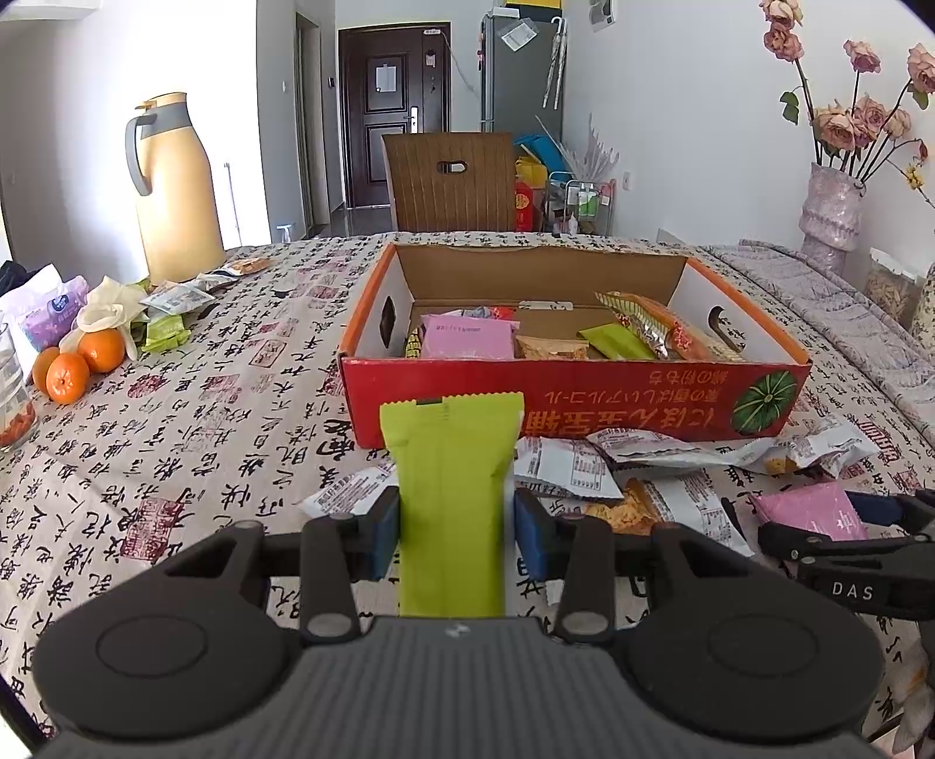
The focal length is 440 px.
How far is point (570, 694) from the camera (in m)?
0.04
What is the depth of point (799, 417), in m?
0.30
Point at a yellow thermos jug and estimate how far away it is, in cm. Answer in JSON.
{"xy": [170, 170], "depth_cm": 47.7}
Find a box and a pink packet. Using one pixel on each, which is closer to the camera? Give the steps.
Box: pixel (572, 399), depth ~ 24.9 cm
Pink packet: pixel (449, 336), depth ~ 29.0 cm
Compare the depths: 24.9 < 29.0
Closer to the camera: box
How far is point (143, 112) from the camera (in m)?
0.41
